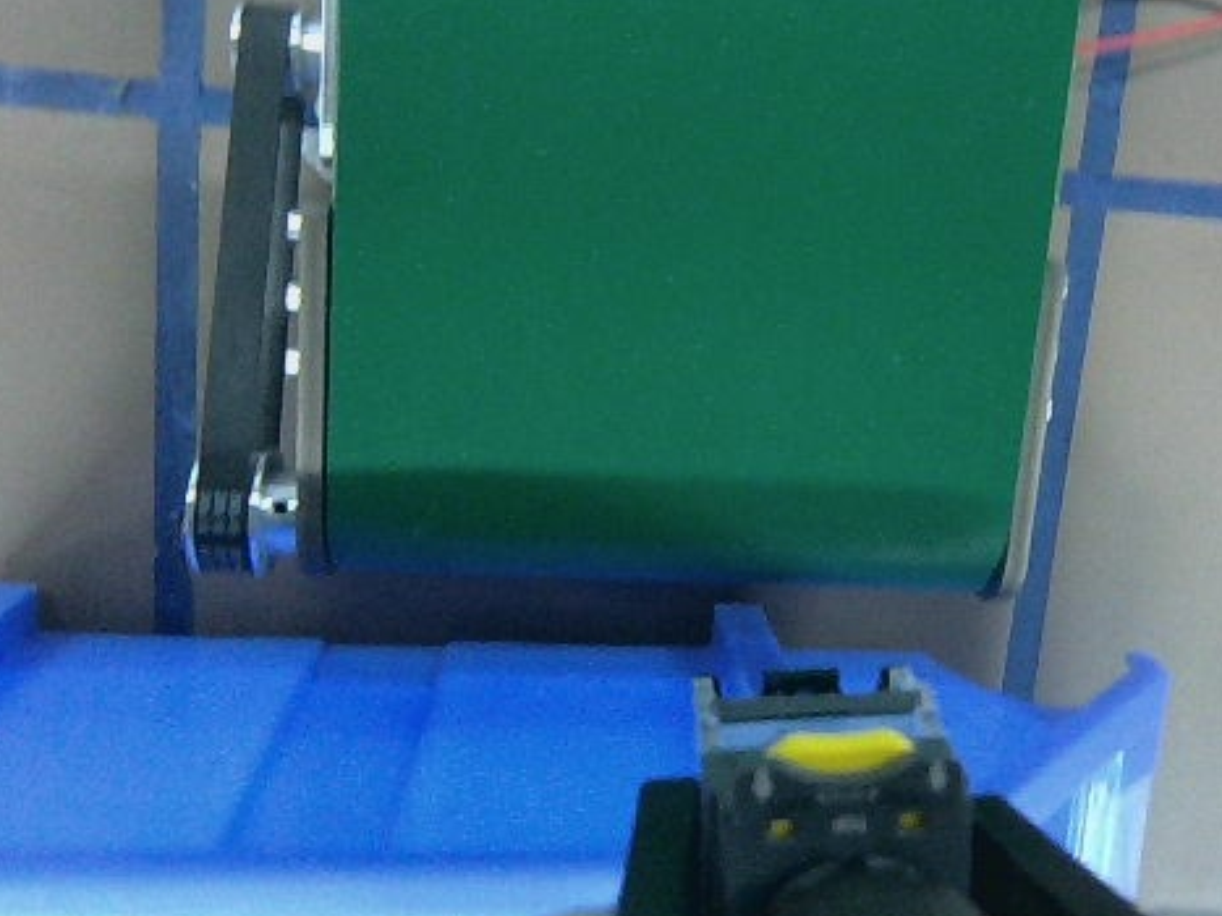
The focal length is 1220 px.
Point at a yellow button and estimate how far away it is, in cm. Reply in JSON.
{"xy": [872, 749], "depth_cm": 13.3}
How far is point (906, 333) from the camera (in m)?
0.259
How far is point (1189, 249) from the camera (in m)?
0.340
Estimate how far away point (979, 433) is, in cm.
26.6
